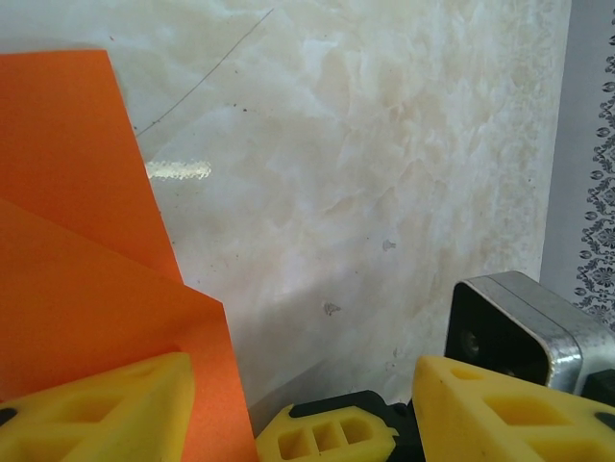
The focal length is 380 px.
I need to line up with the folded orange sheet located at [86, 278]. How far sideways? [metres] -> 0.046 m left
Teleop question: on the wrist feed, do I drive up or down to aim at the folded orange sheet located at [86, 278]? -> up
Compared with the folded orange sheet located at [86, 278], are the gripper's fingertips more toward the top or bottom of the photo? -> bottom
